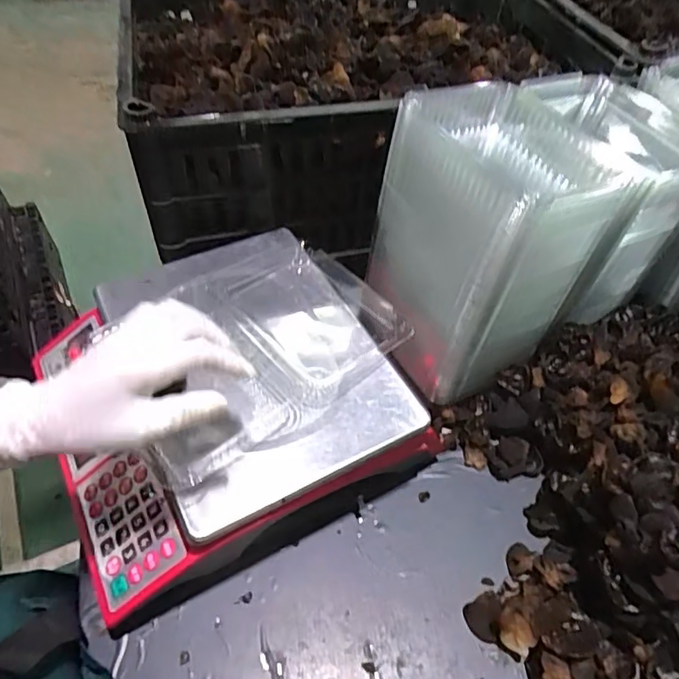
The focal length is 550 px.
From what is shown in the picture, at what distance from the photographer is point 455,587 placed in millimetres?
492

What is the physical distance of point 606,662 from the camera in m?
0.41

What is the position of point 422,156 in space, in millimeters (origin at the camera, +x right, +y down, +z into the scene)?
(77, -170, 507)

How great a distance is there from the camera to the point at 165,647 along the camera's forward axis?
0.45 meters

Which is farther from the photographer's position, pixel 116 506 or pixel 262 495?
pixel 116 506

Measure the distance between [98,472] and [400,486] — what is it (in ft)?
0.94

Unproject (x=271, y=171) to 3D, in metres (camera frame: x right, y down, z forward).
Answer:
(-0.074, -0.184, 0.597)

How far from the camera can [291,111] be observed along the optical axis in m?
0.53

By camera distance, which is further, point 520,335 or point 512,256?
point 520,335

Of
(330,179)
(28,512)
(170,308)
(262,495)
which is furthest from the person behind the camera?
(28,512)

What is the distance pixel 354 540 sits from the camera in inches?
20.34

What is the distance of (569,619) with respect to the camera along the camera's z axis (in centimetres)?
44.6

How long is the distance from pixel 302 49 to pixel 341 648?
0.62 meters

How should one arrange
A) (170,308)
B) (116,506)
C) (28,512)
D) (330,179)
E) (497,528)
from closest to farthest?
(170,308)
(116,506)
(497,528)
(330,179)
(28,512)

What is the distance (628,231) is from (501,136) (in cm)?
15.0

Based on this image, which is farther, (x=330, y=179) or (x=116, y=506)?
(x=330, y=179)

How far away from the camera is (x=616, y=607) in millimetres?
437

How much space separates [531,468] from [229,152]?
441 millimetres

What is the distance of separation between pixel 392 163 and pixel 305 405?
23.4cm

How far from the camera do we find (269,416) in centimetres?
46.8

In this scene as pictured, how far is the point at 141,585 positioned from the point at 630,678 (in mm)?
373

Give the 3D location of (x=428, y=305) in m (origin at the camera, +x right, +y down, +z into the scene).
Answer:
(0.103, -0.039, 0.632)

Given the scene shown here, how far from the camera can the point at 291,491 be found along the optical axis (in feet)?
1.42
